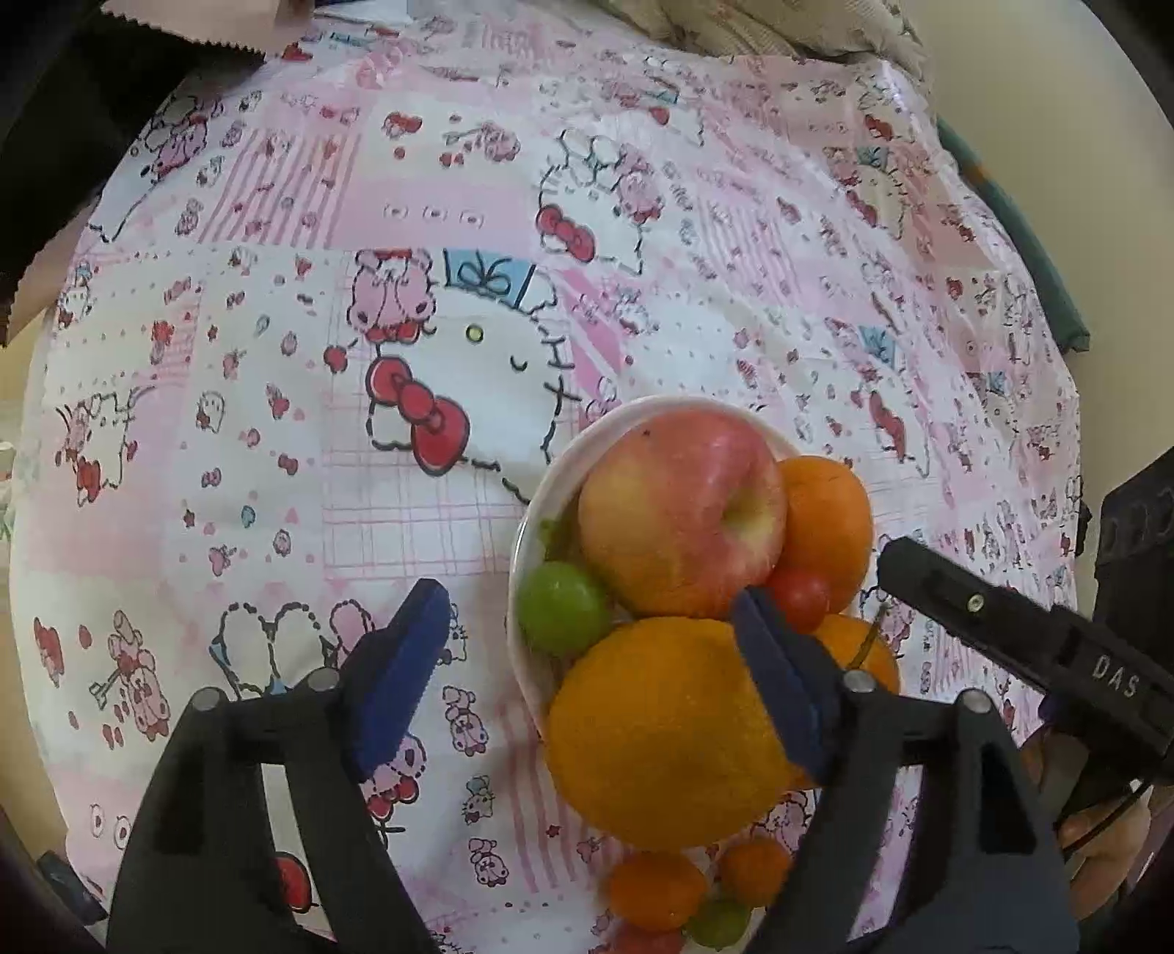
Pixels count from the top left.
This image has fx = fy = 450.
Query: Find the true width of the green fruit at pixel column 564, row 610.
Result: About 3.3 centimeters.
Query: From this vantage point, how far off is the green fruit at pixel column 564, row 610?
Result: 14.7 centimeters, roughly.
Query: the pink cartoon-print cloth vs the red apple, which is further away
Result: Farther: the pink cartoon-print cloth
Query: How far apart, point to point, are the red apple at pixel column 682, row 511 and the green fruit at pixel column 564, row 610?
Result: 5.1 centimeters or so.
